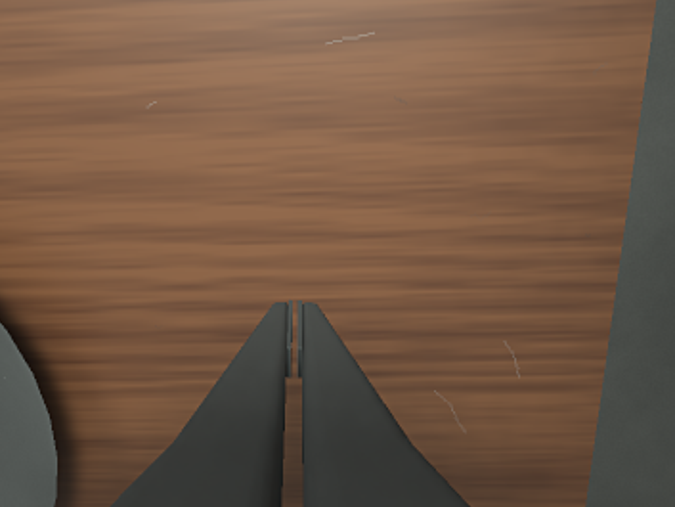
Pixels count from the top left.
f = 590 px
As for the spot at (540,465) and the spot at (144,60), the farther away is the spot at (540,465).
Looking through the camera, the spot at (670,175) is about 19.5 cm away.
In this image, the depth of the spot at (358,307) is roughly 20.9 cm.
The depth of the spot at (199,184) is 19.1 cm.
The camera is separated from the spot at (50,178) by 18.9 cm.
